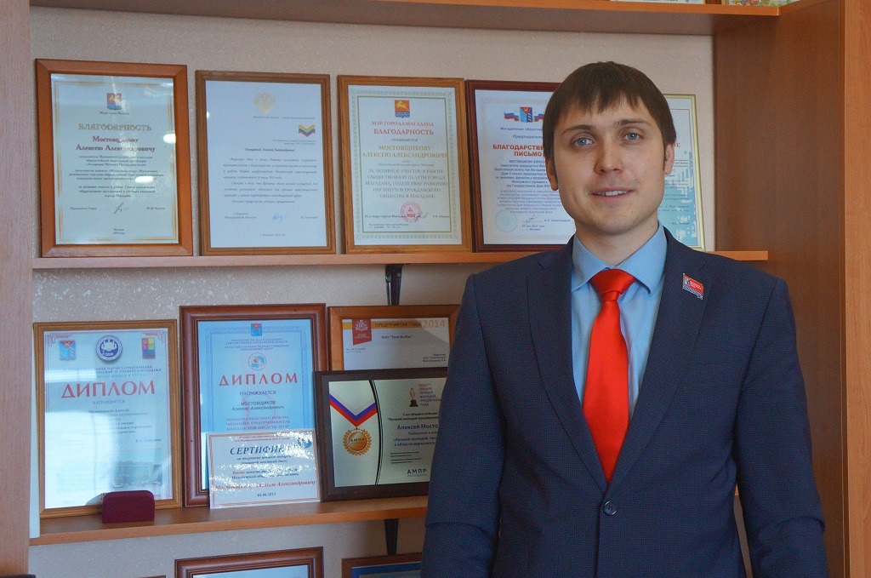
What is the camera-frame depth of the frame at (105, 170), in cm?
215.1
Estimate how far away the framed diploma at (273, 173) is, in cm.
220.6
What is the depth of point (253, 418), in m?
2.204
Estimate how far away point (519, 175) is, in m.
2.343
